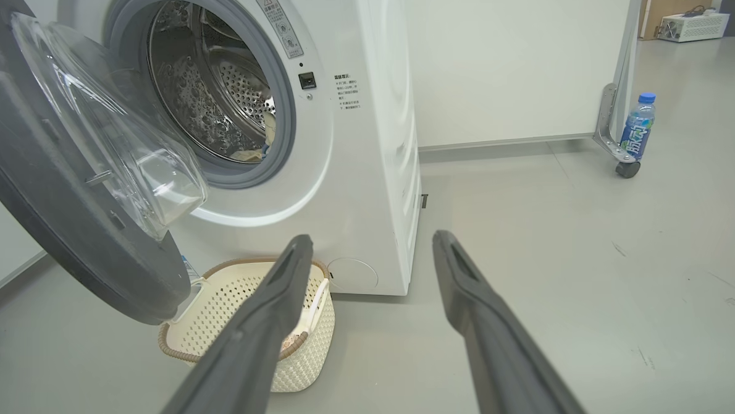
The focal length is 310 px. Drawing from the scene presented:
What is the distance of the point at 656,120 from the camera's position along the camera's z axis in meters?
1.101

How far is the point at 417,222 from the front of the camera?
2.683 feet

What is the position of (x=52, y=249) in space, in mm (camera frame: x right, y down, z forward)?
(-237, 32, 225)

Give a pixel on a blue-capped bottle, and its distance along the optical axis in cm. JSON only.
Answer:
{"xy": [637, 126], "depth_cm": 87.4}

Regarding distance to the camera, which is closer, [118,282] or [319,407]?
[118,282]

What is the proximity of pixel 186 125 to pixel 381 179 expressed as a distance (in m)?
0.419

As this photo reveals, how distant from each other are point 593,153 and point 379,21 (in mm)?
942

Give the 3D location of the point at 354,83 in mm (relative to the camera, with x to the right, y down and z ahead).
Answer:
(-17, -161, 393)

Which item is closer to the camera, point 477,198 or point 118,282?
point 118,282

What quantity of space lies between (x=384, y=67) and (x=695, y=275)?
0.714m

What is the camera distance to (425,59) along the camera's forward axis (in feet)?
3.044

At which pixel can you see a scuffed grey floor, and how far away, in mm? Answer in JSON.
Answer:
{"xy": [566, 259], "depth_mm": 662}

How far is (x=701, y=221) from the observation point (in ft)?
2.204

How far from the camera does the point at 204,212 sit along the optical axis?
24.30 inches

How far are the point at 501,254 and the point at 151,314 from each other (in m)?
0.665

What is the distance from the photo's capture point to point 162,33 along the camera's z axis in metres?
0.568

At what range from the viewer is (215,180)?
57.1 centimetres

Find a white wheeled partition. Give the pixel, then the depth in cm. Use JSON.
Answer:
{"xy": [504, 62], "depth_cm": 90.3}

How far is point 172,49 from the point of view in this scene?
0.635 m

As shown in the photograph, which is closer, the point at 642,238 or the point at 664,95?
the point at 642,238
